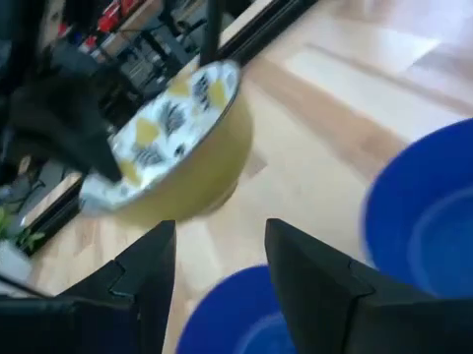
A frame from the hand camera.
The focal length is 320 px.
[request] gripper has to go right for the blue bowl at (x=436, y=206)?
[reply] Yes.
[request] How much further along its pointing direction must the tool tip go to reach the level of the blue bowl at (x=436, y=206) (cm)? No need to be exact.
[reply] Around 8 centimetres.
